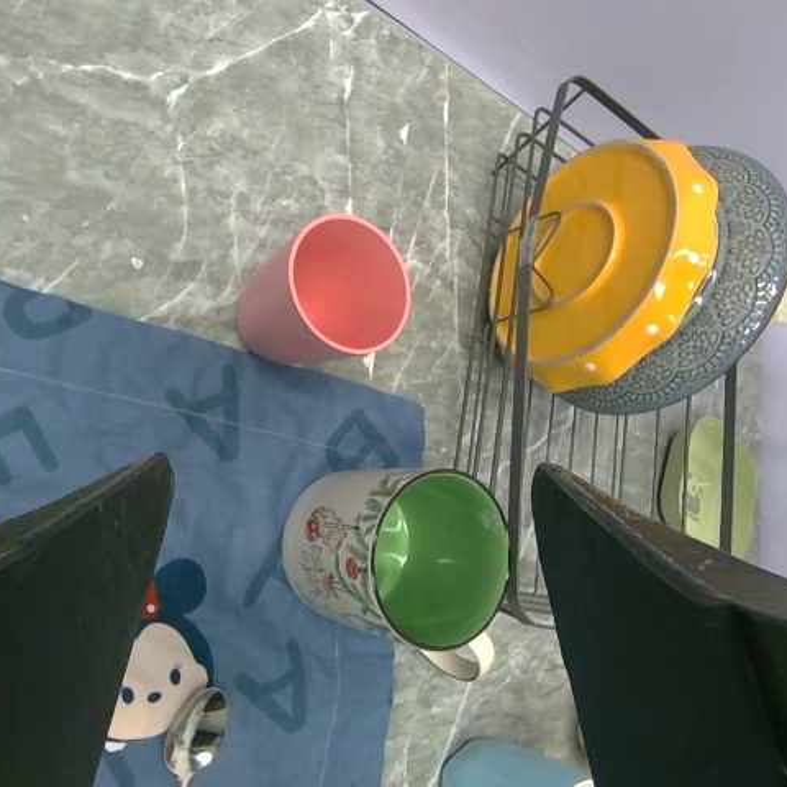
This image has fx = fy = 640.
Quick one: left or right to back the gripper off from the green-lined mug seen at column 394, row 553? Left.
where is the green-lined mug seen at column 394, row 553 relative to the pink cup seen at column 328, row 299 in camera left/right, up/down, forward/back terms? Answer in cm. 4 centimeters right, 17 centimeters down, 4 centimeters forward.
